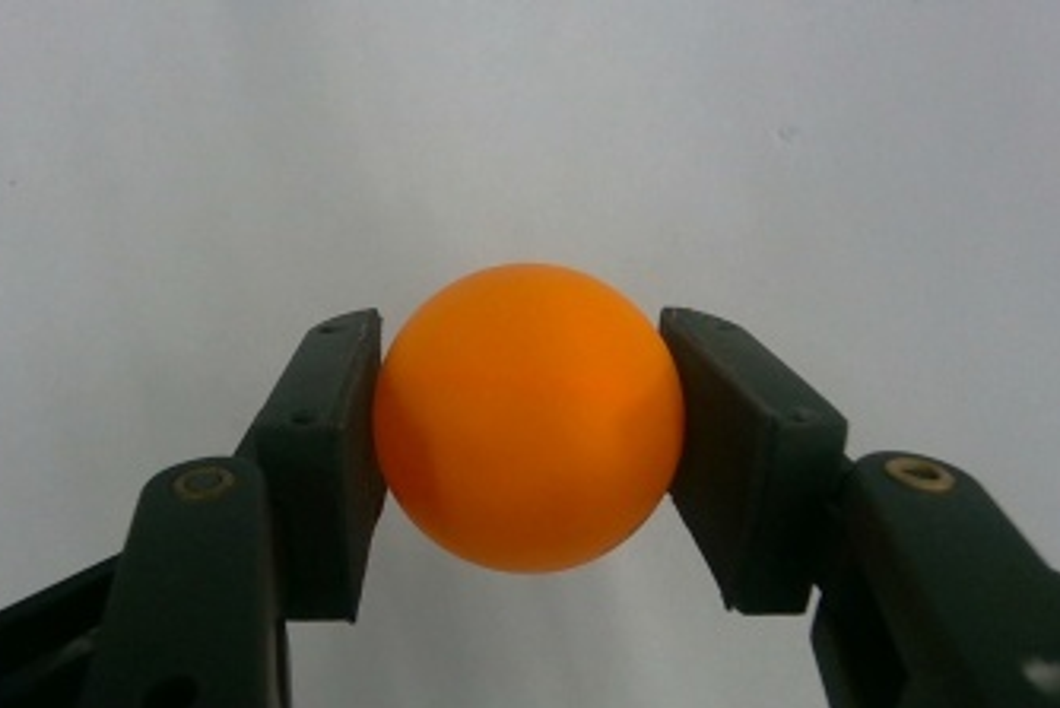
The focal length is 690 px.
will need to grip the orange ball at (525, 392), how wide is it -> Roughly 1.7 inches.
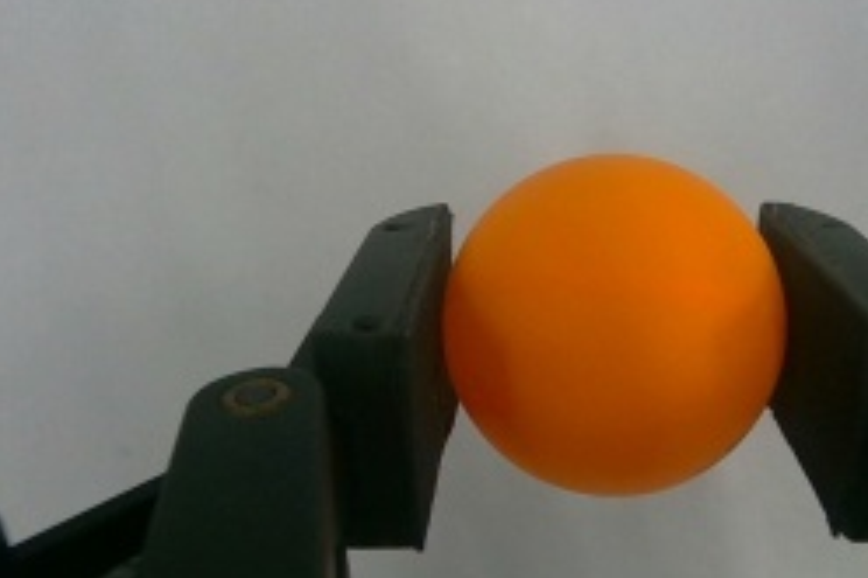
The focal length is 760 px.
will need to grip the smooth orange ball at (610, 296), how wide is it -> Roughly 1.7 inches.
